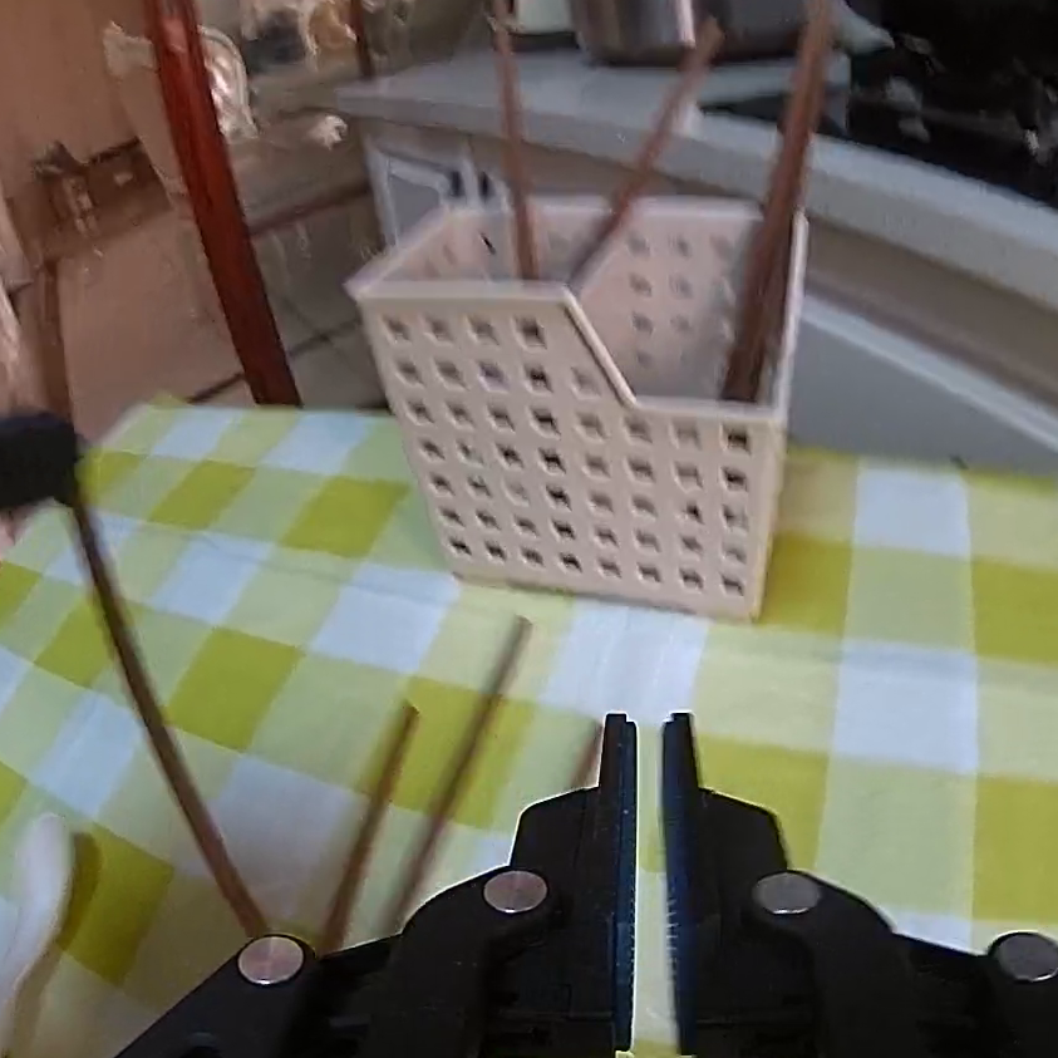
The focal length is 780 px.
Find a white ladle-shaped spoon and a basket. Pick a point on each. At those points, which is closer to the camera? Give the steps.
White ladle-shaped spoon: pixel (40, 881), depth ≈ 21.8 cm
Basket: pixel (576, 451), depth ≈ 27.0 cm
Depths: 21.8 < 27.0
Closer to the camera: white ladle-shaped spoon
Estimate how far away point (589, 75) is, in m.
0.826
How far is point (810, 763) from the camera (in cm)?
26.8
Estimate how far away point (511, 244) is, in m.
0.296
